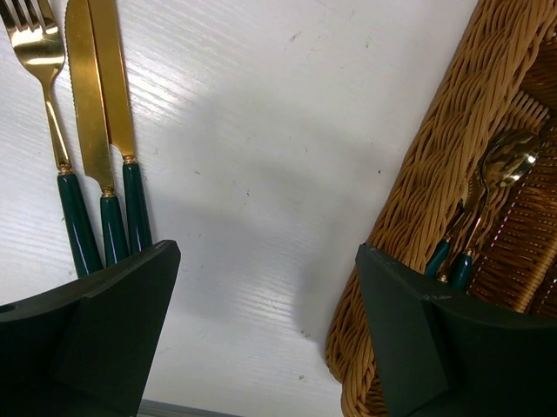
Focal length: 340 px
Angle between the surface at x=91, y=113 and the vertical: 87°
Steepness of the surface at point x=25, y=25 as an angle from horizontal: 1°
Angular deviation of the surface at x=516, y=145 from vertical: 51°
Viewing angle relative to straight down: 20°
